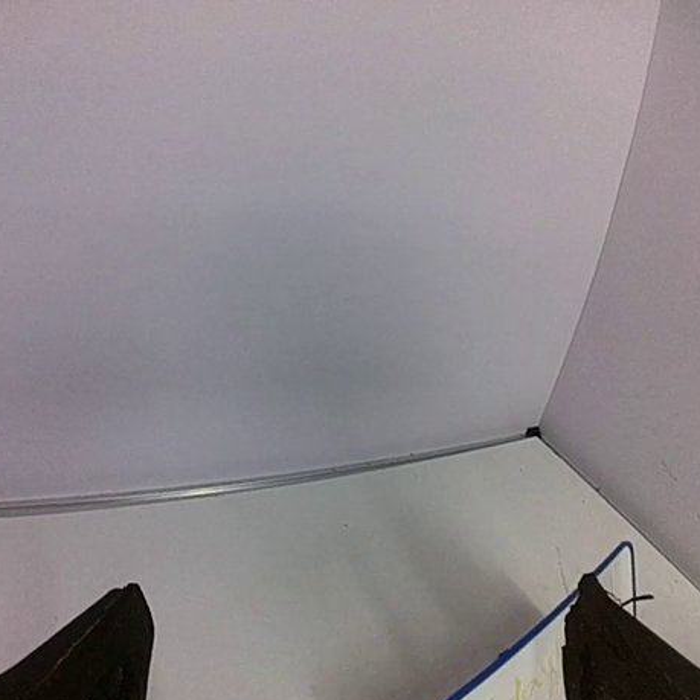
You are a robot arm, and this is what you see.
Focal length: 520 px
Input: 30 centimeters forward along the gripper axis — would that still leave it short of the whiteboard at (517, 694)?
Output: no
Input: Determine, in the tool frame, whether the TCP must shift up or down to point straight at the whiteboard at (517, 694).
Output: down
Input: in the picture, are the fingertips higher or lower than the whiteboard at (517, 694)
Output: higher
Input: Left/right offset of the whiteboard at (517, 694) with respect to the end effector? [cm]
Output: right: 12.7 centimeters
